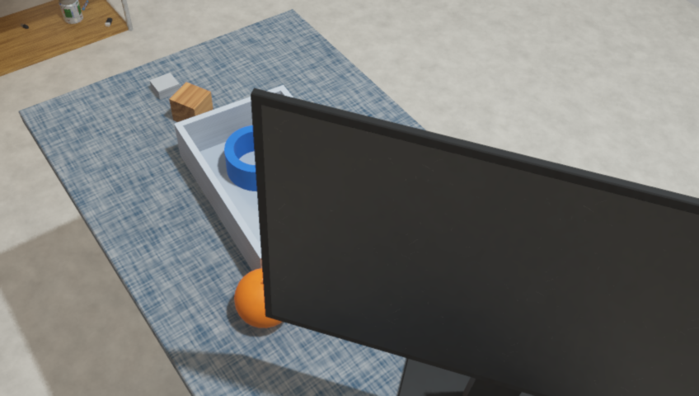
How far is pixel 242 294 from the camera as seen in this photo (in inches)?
34.27

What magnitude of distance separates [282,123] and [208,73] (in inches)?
30.35

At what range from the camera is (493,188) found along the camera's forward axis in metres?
0.51

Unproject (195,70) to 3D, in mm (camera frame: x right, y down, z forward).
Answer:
(-295, -244, 1247)

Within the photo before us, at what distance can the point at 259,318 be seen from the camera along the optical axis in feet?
2.84

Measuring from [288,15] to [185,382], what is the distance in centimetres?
82.0

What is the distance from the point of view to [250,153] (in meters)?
1.12

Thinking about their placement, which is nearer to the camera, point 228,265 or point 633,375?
point 633,375

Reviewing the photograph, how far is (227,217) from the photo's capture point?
979 mm

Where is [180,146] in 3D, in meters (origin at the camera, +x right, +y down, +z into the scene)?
(-0.281, -0.086, 1.079)

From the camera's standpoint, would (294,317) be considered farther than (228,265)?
No

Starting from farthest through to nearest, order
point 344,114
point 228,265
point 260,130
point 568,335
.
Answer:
point 228,265 → point 568,335 → point 260,130 → point 344,114

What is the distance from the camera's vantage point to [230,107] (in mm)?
1082

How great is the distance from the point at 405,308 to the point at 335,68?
706 mm

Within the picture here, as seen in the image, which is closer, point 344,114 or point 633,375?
point 344,114

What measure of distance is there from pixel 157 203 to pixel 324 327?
16.39 inches

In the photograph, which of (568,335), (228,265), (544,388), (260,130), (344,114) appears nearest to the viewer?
(344,114)

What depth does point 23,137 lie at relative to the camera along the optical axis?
2.10 m

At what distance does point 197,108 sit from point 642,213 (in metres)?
0.81

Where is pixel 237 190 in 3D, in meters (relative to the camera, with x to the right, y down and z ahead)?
(-0.183, -0.013, 1.064)

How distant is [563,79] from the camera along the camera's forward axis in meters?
2.47

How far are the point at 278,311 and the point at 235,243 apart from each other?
0.26 m

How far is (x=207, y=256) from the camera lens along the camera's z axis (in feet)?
3.22
